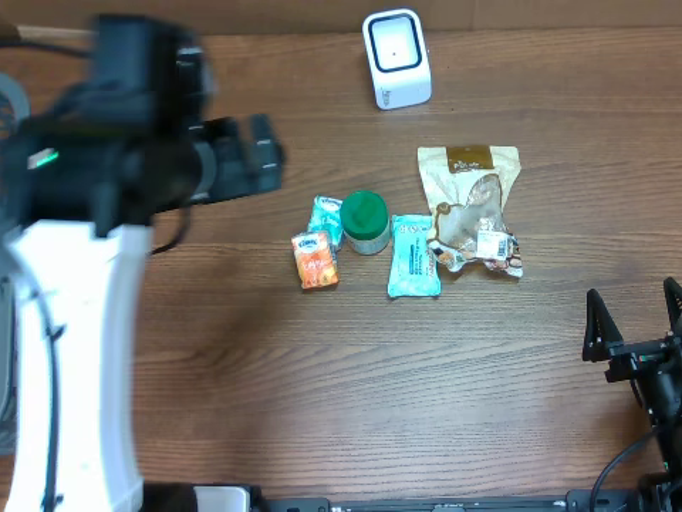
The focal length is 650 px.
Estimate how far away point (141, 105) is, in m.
0.427
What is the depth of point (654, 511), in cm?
66.1
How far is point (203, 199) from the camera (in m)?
0.557
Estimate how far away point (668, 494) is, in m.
0.645
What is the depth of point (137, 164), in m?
0.383
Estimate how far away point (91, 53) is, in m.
0.424
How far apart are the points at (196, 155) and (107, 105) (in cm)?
8.4
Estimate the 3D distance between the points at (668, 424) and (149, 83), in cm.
57.5
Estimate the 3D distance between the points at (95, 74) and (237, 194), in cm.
15.6
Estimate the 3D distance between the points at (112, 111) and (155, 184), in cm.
6.9
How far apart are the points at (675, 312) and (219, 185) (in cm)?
52.6
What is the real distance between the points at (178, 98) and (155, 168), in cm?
8.4
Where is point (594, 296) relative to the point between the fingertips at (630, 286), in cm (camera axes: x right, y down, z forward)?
-4.7, 1.0, -2.2
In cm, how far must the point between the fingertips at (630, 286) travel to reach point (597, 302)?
5.6
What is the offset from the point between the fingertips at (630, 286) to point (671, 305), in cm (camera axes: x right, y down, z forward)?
5.1, 2.2, 0.9
